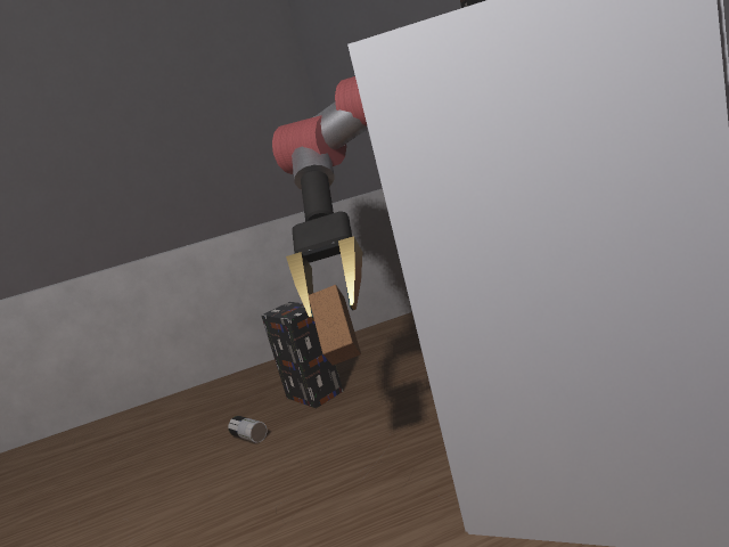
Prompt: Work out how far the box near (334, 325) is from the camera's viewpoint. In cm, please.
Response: 74.8 cm.

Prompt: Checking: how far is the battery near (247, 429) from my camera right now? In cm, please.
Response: 96.3 cm.

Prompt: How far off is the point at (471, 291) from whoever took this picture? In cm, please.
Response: 56.2 cm.

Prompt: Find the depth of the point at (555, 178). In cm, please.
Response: 49.9 cm.

